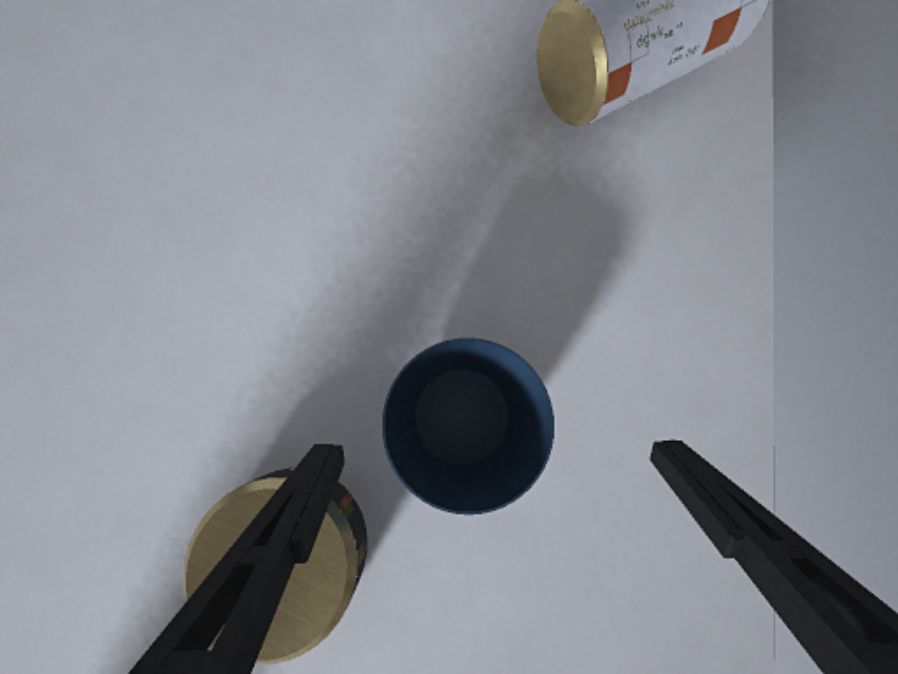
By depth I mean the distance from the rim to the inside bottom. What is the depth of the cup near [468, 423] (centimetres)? 6
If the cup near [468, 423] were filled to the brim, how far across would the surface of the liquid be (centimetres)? 7
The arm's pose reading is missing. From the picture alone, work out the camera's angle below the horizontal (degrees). 81
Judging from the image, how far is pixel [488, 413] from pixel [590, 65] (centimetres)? 20
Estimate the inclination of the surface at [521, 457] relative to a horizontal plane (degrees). 81
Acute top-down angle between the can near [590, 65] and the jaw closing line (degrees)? 29
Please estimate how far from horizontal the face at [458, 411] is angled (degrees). 0
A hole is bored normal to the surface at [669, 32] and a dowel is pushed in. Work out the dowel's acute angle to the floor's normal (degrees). 44
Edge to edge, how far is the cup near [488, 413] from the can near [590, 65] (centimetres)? 16
